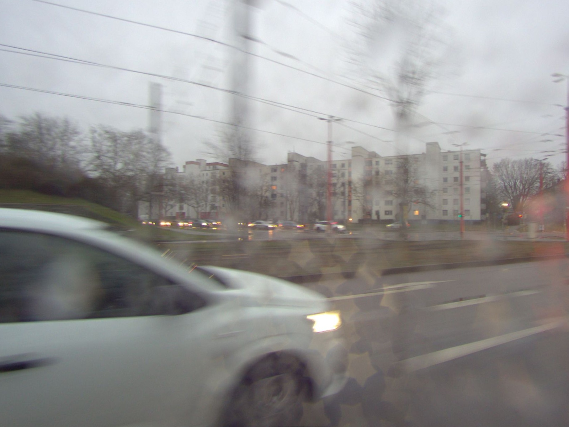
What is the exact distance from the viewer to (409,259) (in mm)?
10558

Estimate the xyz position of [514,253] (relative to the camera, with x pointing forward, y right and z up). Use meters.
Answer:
(12.53, 8.50, -1.42)

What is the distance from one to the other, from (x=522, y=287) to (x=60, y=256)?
8.31 m

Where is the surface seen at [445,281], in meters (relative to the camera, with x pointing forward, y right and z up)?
(7.88, 3.71, -1.51)

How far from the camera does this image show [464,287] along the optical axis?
24.2 ft

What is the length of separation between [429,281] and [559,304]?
2.41m

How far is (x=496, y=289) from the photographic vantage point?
715 centimetres

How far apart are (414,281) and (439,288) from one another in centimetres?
73

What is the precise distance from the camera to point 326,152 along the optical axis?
3879 centimetres

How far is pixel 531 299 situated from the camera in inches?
256

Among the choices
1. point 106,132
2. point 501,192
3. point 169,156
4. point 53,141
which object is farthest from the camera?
point 106,132

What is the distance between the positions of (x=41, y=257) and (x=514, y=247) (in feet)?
56.5

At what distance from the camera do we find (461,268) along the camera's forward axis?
33.8 feet

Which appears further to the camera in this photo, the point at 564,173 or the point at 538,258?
the point at 564,173

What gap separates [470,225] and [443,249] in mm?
69528

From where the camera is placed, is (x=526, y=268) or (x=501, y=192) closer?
(x=526, y=268)

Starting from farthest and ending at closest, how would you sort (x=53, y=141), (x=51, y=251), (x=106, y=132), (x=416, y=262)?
1. (x=106, y=132)
2. (x=53, y=141)
3. (x=416, y=262)
4. (x=51, y=251)

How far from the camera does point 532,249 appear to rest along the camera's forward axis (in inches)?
561

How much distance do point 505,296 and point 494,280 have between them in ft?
5.62

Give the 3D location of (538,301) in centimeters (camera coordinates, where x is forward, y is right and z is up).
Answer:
(629, 472, -157)

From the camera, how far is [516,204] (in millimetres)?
59120

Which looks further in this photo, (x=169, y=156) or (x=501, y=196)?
(x=169, y=156)

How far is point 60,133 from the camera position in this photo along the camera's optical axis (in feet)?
204
